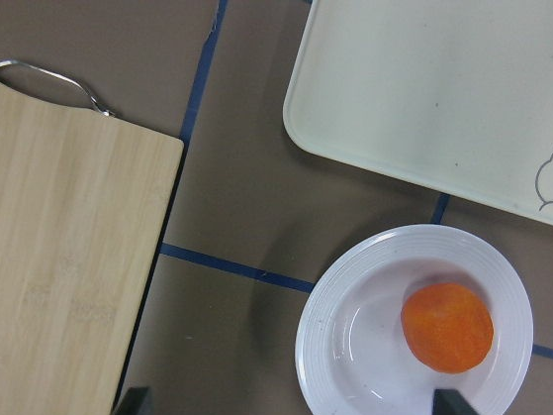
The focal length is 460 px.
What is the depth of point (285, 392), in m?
0.439
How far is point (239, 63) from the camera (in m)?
0.387
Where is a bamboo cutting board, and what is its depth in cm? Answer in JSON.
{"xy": [52, 193], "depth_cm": 38.1}
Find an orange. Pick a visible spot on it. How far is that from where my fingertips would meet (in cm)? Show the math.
Where the fingertips would meet: pixel (287, 404), depth ≈ 16.0 cm
Orange: pixel (445, 319), depth ≈ 38.4 cm
Forward = object depth - fingertip depth = 38.4 - 16.0 = 22.4 cm
Right of the fingertips ≈ 15.0 cm
Down from the fingertips ≈ 0.9 cm
Straight-line distance = sqrt(forward^2 + right^2 + down^2) = sqrt(22.4^2 + 15.0^2 + 0.9^2) = 27.0 cm
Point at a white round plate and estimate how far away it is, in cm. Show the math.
Location: (366, 388)
Edges: (305, 400), (520, 281)
Size in the image = sqrt((520 - 305)^2 + (400 - 281)^2) = 246 px
True size ≈ 22.0 cm
Depth = focal length * true size / size in the image = 460 * 22.0 / 246 = 41.1 cm
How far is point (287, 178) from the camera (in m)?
0.406
